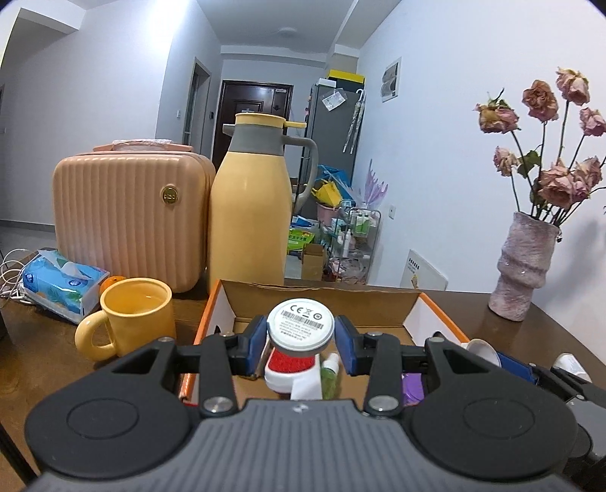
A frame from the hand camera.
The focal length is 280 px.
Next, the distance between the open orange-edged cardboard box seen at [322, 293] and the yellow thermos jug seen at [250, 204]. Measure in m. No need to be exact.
Roughly 0.17 m in a straight line.
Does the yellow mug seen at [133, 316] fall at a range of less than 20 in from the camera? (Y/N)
Y.
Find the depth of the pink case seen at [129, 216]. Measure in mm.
388 mm or so.
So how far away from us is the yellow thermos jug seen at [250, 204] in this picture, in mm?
It's 414 mm away.
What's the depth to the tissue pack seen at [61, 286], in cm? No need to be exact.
30 cm, roughly.
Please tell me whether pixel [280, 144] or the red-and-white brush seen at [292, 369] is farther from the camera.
I'd go with pixel [280, 144].
